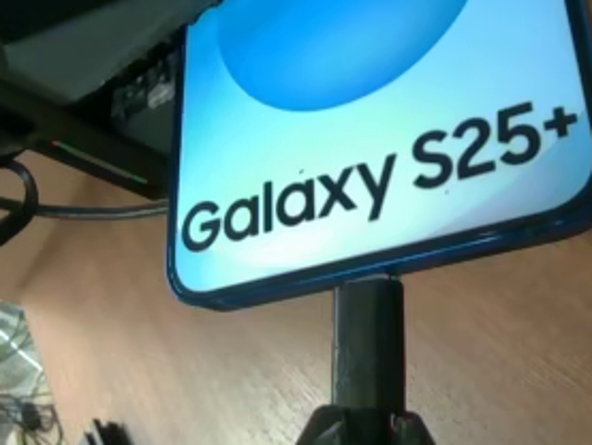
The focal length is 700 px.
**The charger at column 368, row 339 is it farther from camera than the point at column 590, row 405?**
no

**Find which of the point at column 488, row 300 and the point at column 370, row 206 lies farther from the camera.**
point at column 488, row 300

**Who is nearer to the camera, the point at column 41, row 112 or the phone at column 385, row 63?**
phone at column 385, row 63

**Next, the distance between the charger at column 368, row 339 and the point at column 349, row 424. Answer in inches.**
0.6

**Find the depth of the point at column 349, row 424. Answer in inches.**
3.4

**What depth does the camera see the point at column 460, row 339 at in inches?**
14.9

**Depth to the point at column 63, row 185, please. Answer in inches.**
35.3

